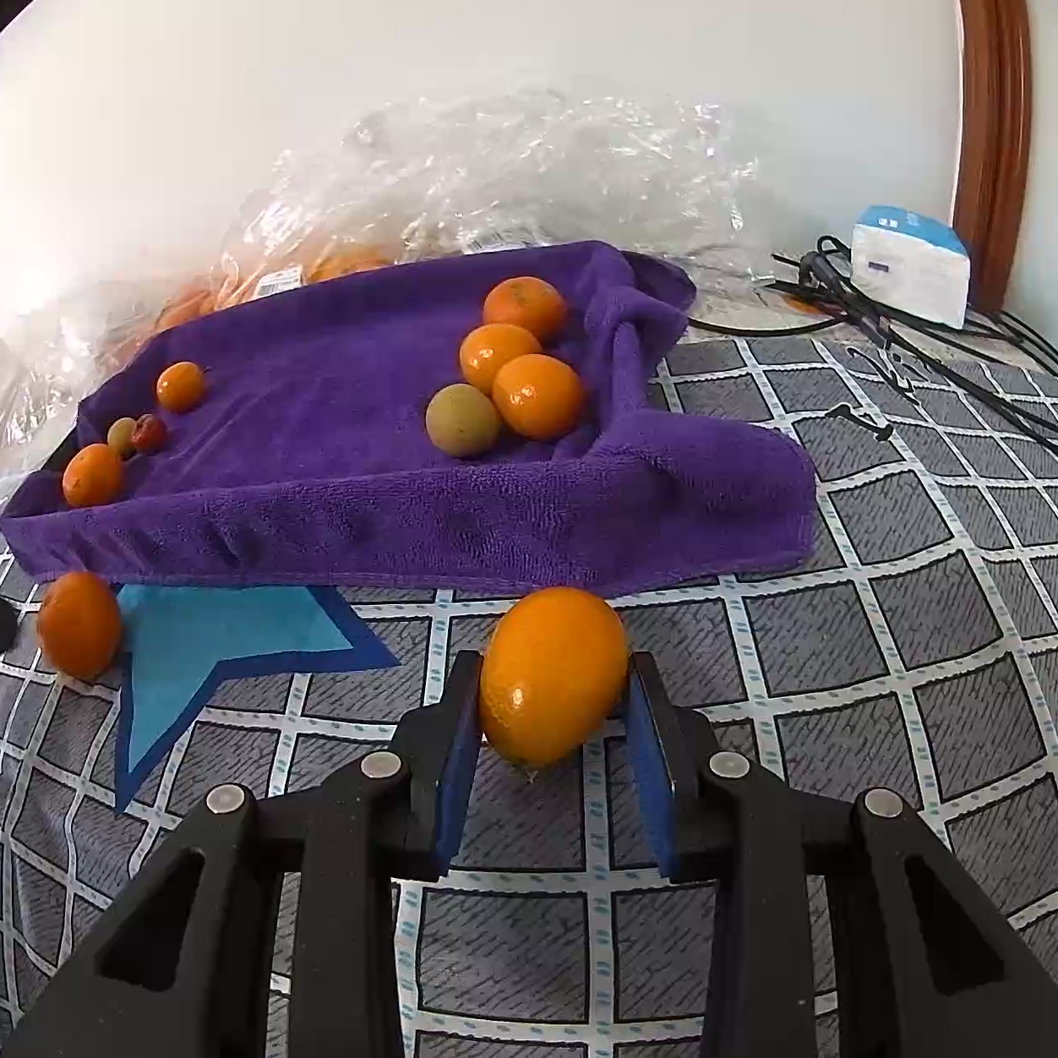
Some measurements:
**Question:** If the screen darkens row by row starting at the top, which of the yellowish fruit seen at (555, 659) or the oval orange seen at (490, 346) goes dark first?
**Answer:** the oval orange

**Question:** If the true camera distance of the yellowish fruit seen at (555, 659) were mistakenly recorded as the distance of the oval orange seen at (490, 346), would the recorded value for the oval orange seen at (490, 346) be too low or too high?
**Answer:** too low

